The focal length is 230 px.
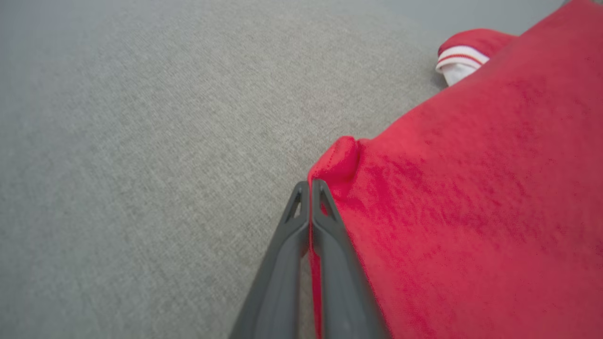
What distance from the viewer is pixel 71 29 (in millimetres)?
213

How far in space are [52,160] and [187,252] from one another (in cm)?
11.1

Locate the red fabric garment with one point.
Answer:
(471, 188)

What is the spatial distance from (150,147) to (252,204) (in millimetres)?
74

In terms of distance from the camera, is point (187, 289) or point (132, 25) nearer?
point (187, 289)

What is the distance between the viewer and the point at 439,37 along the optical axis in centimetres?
23.2

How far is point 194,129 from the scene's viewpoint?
14.3 cm

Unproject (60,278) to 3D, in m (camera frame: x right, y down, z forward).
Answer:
(-0.112, 0.052, 0.101)

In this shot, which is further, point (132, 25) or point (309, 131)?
point (132, 25)

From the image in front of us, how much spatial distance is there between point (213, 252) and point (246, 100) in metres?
0.099

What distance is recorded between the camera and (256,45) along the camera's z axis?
195mm

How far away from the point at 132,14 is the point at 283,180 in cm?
25.0

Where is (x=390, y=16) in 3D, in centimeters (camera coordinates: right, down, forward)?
(9.8, -16.6, 25.0)

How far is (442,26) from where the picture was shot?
10.08 inches

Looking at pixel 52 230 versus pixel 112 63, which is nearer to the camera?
pixel 52 230

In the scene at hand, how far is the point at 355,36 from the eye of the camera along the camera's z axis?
213 millimetres

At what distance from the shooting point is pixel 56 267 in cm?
10.4

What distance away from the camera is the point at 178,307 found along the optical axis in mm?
95
